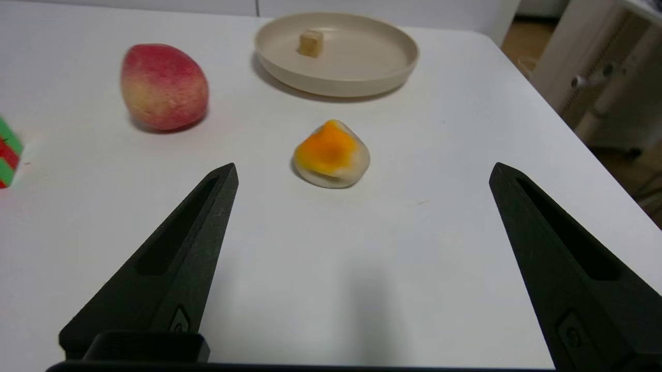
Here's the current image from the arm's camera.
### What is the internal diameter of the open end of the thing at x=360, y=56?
203 mm

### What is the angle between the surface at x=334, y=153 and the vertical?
36°

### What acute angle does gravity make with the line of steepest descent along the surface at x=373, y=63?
89°

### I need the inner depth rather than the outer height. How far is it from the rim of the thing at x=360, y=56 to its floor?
28 mm

